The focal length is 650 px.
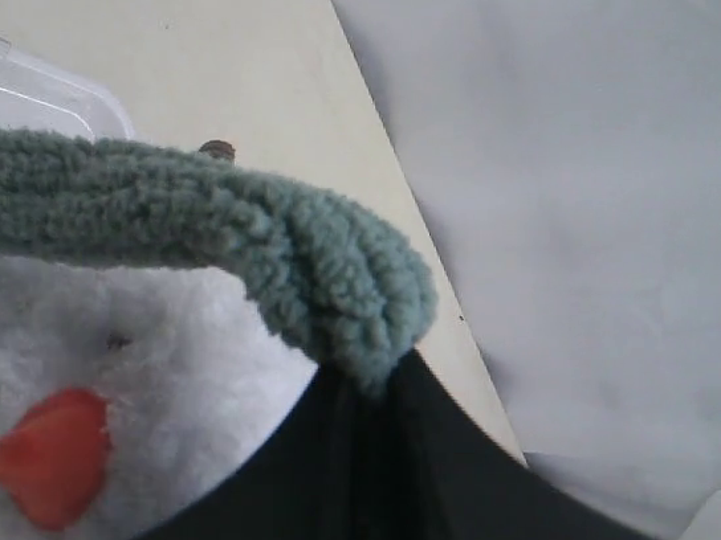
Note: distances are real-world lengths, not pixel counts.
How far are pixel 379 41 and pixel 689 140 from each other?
227mm

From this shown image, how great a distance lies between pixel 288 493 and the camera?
0.230ft

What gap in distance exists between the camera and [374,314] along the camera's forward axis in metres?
0.111

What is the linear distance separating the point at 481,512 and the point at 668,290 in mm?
509

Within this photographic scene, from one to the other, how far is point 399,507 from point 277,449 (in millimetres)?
25

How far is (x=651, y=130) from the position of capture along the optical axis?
1.444ft

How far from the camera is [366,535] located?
0.107m

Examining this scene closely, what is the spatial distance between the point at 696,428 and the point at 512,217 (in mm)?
266

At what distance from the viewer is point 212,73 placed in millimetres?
389

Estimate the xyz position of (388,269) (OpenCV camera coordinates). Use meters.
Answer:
(0.005, 0.000, 0.116)

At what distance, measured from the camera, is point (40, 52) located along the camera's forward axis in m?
0.303

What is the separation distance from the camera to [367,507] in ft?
0.350

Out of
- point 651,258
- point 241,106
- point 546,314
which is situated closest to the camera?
point 241,106

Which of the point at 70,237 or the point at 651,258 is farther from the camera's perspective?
the point at 651,258

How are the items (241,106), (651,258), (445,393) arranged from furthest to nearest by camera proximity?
(651,258) > (241,106) > (445,393)

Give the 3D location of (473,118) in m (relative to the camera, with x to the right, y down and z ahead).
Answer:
(0.087, -0.116, 0.499)

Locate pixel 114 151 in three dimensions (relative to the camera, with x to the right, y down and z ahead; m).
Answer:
(-0.046, -0.022, 0.121)

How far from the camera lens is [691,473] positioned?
65.7 cm

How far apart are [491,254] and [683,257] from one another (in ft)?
0.502

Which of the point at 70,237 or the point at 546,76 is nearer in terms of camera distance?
the point at 70,237

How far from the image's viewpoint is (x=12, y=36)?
0.960 ft

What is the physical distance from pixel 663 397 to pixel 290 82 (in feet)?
1.420

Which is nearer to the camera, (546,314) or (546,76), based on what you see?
(546,76)
